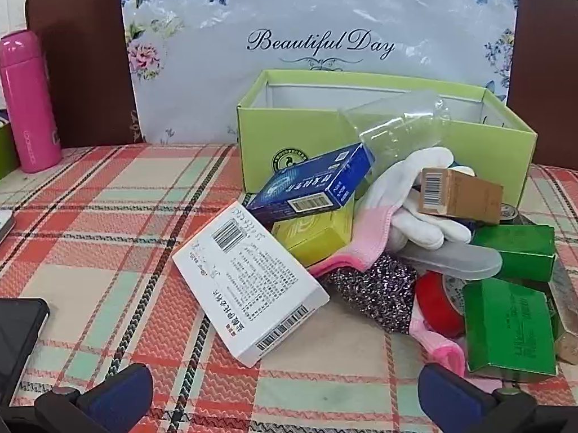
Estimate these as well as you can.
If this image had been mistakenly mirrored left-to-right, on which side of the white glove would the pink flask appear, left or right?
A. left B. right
B
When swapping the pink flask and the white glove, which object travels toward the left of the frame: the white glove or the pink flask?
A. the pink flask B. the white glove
B
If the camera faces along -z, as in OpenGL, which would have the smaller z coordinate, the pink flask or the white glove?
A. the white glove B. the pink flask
B
